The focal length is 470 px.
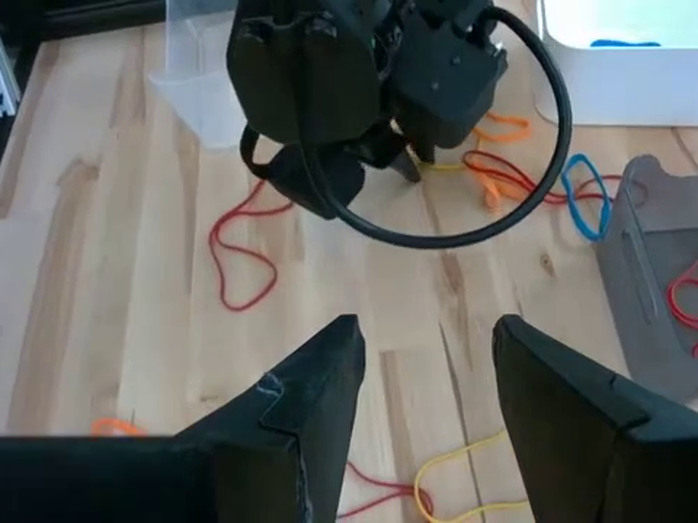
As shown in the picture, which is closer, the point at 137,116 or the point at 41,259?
the point at 41,259

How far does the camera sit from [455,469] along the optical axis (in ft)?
0.90

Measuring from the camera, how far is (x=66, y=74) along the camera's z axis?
0.52m

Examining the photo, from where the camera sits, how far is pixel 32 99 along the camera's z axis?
501 mm

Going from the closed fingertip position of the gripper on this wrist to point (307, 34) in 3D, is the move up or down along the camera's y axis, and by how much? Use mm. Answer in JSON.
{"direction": "up", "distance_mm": 100}

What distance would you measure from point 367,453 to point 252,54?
22.7 cm

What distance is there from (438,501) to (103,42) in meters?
0.56

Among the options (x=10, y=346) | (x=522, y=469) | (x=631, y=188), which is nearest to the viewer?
(x=522, y=469)

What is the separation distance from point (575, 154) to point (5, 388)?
455 millimetres

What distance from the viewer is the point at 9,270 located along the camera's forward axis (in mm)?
397

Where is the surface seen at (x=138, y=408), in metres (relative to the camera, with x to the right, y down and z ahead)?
(-0.138, 0.097, 0.325)

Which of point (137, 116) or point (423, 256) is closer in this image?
point (423, 256)

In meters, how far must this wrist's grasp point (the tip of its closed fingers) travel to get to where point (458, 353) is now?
0.21

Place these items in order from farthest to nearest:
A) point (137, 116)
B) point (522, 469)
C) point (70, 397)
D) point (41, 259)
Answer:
point (137, 116) → point (41, 259) → point (70, 397) → point (522, 469)

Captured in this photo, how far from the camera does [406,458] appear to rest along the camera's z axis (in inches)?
11.13

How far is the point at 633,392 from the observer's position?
0.218 feet

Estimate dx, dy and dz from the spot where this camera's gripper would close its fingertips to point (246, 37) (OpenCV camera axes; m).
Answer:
(-0.057, -0.099, 0.066)

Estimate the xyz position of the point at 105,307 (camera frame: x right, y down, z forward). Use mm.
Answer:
(-179, 34, 367)

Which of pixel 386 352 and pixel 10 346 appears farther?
pixel 10 346

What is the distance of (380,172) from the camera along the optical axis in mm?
389

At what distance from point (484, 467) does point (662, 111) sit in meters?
0.30

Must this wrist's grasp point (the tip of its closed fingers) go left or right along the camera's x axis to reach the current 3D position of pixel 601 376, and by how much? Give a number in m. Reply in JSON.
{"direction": "right", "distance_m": 0.020}

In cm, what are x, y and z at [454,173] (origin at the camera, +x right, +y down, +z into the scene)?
(8.6, -7.1, 37.6)

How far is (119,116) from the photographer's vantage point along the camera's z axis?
1.541ft

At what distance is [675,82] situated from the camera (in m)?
0.32

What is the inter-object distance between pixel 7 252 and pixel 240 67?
33.0 cm

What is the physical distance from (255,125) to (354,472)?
0.20 meters
